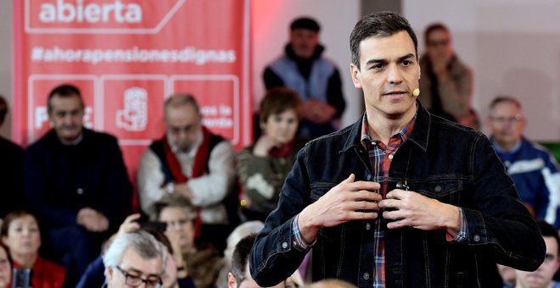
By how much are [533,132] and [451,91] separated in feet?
7.30

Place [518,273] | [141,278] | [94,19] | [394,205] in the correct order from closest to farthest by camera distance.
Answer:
[394,205], [141,278], [518,273], [94,19]

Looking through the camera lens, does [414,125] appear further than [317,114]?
No

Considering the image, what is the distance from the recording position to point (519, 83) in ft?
53.0

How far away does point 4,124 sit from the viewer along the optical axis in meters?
14.7

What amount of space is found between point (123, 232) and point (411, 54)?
402 centimetres

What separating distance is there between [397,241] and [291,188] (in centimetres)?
40

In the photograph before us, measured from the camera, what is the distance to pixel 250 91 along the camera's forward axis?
1299cm

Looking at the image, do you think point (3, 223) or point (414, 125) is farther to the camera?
point (3, 223)

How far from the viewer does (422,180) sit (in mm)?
4746

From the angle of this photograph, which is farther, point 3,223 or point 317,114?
point 317,114

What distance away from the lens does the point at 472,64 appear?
52.6ft

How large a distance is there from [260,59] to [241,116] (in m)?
2.74

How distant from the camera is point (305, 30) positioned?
46.4 feet

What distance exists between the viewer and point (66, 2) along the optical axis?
42.2ft

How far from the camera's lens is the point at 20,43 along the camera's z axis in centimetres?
1289

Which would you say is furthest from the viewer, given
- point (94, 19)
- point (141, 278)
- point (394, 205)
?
point (94, 19)

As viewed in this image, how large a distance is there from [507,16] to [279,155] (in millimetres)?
4916

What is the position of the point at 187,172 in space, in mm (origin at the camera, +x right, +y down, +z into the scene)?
(-629, 194, 12326)

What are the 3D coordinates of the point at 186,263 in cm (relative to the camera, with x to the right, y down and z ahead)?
(-58, 74, 1116)

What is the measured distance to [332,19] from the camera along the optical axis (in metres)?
15.8

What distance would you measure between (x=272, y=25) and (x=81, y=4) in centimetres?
323

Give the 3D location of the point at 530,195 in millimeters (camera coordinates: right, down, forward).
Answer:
(1764, 361, 12696)
